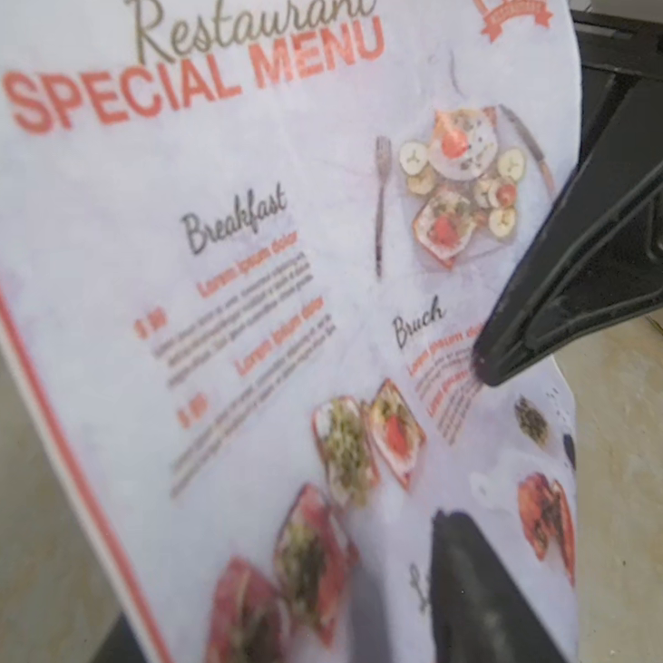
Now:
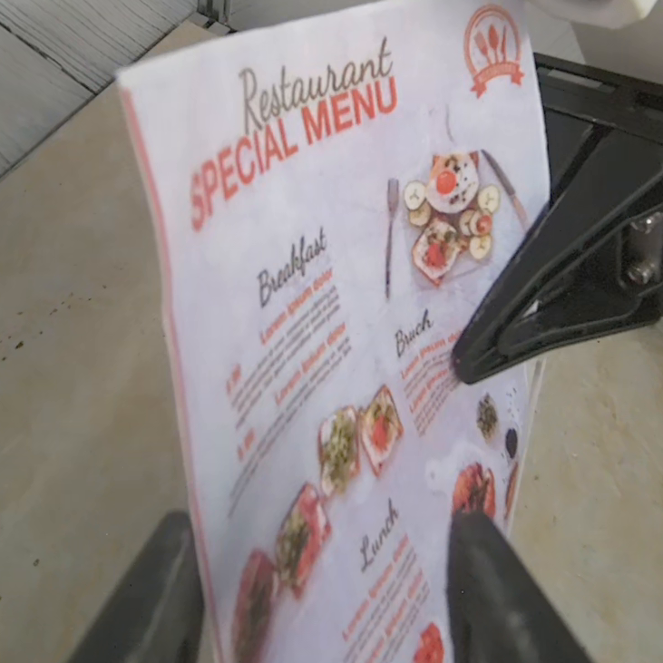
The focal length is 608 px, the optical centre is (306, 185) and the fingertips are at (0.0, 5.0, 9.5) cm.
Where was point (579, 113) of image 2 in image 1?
[596, 63]
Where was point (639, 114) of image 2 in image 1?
out of view
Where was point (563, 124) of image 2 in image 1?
[587, 75]
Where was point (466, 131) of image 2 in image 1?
[478, 82]
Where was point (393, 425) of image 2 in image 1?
[411, 429]
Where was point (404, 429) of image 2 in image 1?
[427, 435]
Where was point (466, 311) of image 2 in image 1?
[487, 299]
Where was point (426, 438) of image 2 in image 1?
[459, 447]
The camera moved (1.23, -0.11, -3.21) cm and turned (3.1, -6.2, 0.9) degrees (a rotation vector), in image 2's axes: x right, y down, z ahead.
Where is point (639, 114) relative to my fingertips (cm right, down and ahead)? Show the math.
Match in image 1: out of view, so can't triangulate
Estimated depth ≈ 17.7 cm
Right of the camera = (x - centre x) × depth / focal length = (639 - 306) × 17.7 / 608 = 9.7 cm
Down from the camera = (y - centre y) × depth / focal length = (114 - 185) × 17.7 / 608 = -2.1 cm
From the fingertips = (right, down, depth) - fingertips = (9.7, -2.1, 17.7) - (0.0, 5.0, 9.5) = (9.7, -7.1, 8.2) cm
Between the fingers? no
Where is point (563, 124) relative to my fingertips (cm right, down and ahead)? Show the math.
Match in image 1: (587, 75)
Lens distortion: small
Corrected for the turn = (587, 75) rotated by (-3.1, 6.2, -0.9) degrees = (667, 98)
Parallax in x = 667 - 563 = 104 px
Pixels from centre = 667 - 306 = 361 px
Depth = (focal length × move right - pixels from centre × move ahead) / parallax = (608 × 1.23 - 361 × (-3.21)) / 104 = (747.84 - (-1158.81)) / 104 = 1906.65 / 104 = 18.3 cm
Right of the camera = (x - centre x) × depth / focal length = (563 - 306) × 18.3 / 608 = 7.7 cm
Down from the camera = (y - centre y) × depth / focal length = (124 - 185) × 18.3 / 608 = -1.8 cm
From the fingertips = (right, down, depth) - fingertips = (7.7, -1.8, 18.3) - (0.0, 5.0, 9.5) = (7.7, -6.8, 8.8) cm
Between the fingers? no
